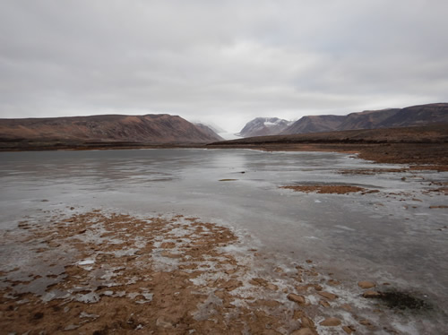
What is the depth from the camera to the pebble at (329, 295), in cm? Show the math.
Opposite edges: (318, 292), (337, 297)
Actual size across the line of sight ≈ 35.6 cm
Size in the image = √((337 − 318)² + (297 − 292)²) = 20 px
Focal length ≈ 270 px
Distance = focal length × actual size ÷ size in the image = 270 × 35.6 ÷ 20 = 480.6 cm
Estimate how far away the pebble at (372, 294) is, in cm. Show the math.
Opposite edges: (362, 294), (380, 294)
Actual size across the line of sight ≈ 32.2 cm
Size in the image = 380 − 362 = 18 px
Distance = focal length × actual size ÷ size in the image = 270 × 32.2 ÷ 18 = 483.0 cm
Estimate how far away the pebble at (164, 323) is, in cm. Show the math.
Opposite edges: (156, 320), (172, 325)
Actual size across the line of sight ≈ 26.3 cm
Size in the image = √((172 − 156)² + (325 − 320)²) = 17 px
Distance = focal length × actual size ÷ size in the image = 270 × 26.3 ÷ 17 = 417.7 cm
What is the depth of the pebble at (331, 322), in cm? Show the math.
Opposite edges: (320, 322), (341, 322)
Actual size across the line of sight ≈ 32.0 cm
Size in the image = 341 − 320 = 21 px
Distance = focal length × actual size ÷ size in the image = 270 × 32.0 ÷ 21 = 411.4 cm
